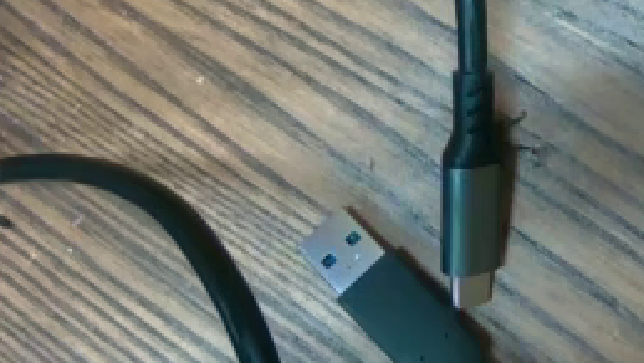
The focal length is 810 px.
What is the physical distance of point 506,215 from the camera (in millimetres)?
145

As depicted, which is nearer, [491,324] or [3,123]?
[491,324]

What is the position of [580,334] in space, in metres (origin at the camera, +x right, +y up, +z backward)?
(0.047, -0.028, -0.141)

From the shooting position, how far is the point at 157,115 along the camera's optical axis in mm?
169

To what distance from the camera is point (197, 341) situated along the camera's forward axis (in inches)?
6.60

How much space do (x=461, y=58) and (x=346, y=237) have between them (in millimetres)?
40

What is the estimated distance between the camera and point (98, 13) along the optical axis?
0.569ft

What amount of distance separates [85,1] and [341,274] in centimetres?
8.0

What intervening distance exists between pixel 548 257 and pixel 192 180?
0.07 m

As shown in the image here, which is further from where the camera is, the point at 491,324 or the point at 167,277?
the point at 167,277

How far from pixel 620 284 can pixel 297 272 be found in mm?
62

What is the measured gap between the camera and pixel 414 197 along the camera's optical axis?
152 millimetres

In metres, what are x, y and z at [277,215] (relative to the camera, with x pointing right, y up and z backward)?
(-0.008, -0.007, -0.161)

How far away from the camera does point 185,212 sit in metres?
0.12

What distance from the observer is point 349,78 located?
0.15m

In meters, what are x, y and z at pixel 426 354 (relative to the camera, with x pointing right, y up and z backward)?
(0.019, -0.031, -0.142)

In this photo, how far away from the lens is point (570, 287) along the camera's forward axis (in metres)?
0.14

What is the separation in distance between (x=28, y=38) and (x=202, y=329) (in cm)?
7.2

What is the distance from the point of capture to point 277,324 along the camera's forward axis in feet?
0.53
